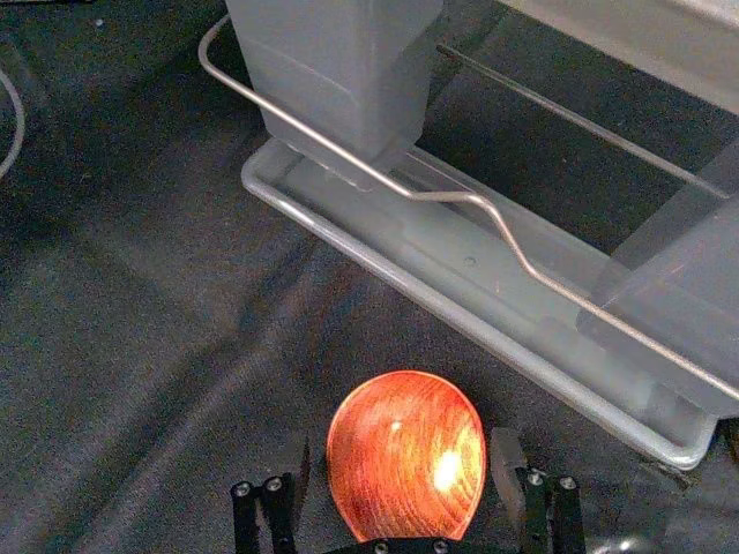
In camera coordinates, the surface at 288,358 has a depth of 8.1 in.
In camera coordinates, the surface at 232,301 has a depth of 8.5 in.
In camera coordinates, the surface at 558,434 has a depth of 7.6 in.
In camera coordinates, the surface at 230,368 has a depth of 8.0 in.
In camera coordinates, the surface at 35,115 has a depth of 10.0 in.
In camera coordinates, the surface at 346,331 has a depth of 8.3 in.
